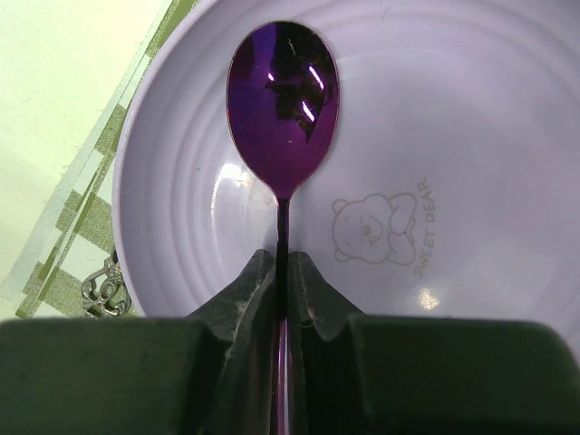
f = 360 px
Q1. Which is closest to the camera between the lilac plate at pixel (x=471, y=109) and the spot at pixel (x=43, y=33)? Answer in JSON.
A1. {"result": "lilac plate at pixel (x=471, y=109)"}

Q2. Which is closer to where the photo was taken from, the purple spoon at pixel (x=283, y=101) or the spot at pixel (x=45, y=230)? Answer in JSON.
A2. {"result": "purple spoon at pixel (x=283, y=101)"}

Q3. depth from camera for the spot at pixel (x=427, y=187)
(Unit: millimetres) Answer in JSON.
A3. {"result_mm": 136}

